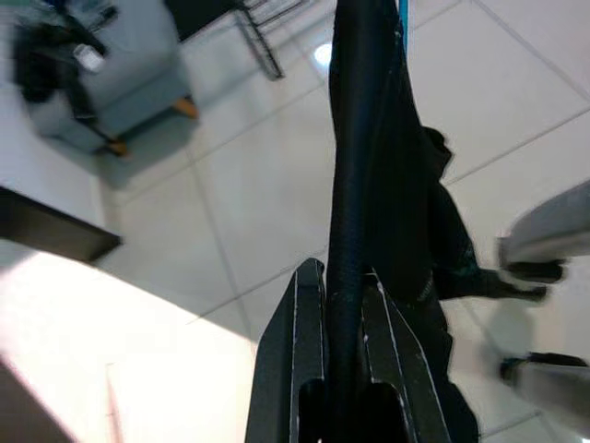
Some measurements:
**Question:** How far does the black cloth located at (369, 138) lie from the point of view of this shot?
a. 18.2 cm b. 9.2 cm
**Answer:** b

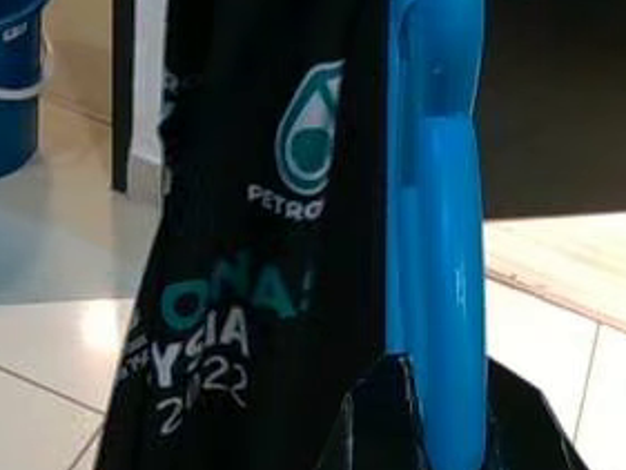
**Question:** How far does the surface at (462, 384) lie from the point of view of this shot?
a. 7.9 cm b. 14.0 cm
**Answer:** a

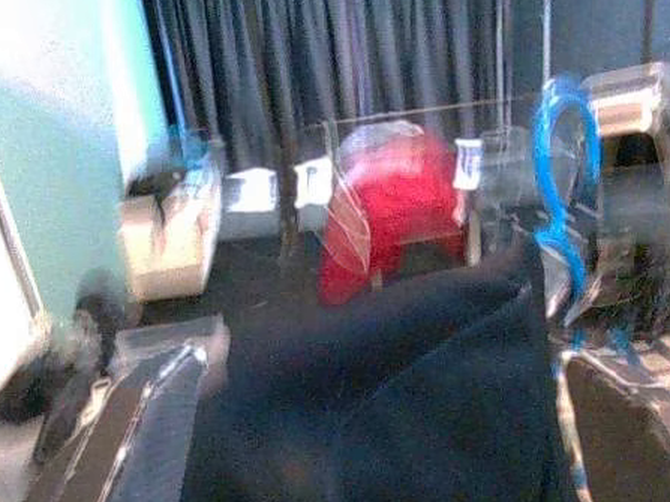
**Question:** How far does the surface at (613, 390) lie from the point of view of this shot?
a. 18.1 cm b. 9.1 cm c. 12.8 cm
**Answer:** b

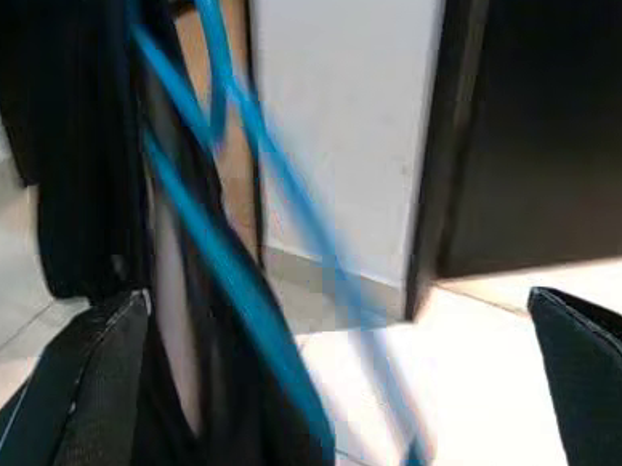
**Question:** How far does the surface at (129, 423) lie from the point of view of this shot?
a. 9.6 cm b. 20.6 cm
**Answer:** a

